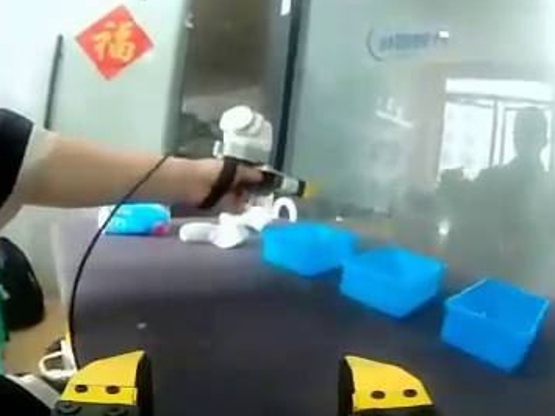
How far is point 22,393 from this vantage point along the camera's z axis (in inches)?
10.62

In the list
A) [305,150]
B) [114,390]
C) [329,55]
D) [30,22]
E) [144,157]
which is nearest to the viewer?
[114,390]

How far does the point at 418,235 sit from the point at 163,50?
1654 millimetres

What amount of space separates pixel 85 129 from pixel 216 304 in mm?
1573

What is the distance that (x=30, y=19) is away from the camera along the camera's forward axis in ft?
3.906

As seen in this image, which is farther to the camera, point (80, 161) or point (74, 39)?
point (74, 39)

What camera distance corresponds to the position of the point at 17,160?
0.264 m

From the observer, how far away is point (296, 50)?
1.029m

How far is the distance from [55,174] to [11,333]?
1458mm

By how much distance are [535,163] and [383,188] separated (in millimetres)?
395

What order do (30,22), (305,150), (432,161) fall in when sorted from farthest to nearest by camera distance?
1. (30,22)
2. (305,150)
3. (432,161)

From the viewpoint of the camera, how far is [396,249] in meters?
0.564

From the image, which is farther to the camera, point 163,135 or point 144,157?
point 163,135

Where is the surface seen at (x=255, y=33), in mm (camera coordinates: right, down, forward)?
(-83, -744, 1277)

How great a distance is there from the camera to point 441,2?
0.617 m

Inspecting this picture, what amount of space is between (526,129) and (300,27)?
2.578ft

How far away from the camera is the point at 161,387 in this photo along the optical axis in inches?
9.17

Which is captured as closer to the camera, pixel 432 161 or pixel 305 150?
pixel 432 161

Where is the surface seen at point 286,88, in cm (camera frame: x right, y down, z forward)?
(3.5, -39.4, 104.7)

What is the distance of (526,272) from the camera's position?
534 mm

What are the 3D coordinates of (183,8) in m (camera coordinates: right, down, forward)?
(-0.537, -1.188, 1.657)

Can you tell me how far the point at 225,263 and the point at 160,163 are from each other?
0.728 ft

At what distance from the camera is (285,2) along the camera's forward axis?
3.307ft
